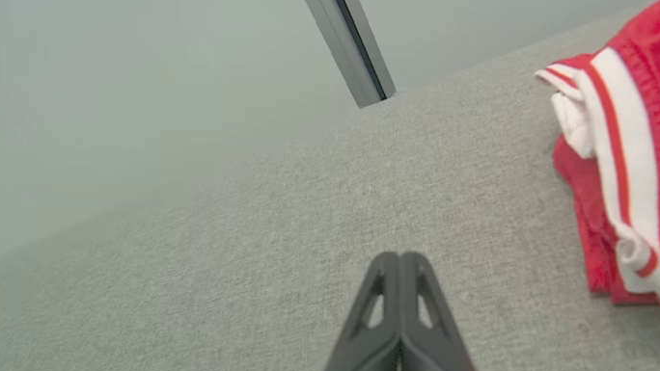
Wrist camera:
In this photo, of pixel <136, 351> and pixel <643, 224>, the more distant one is pixel <136, 351>.
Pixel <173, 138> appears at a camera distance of 0.81m.
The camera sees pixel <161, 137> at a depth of 0.81m.
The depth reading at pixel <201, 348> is 0.24m.
